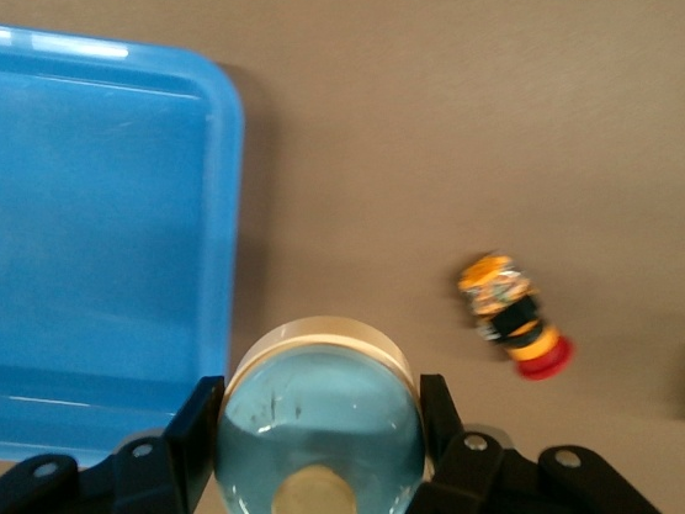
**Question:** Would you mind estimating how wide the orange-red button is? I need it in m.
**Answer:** about 0.040 metres

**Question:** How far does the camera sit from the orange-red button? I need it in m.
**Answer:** about 0.283 metres

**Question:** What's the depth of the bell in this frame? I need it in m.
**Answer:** about 0.119 metres

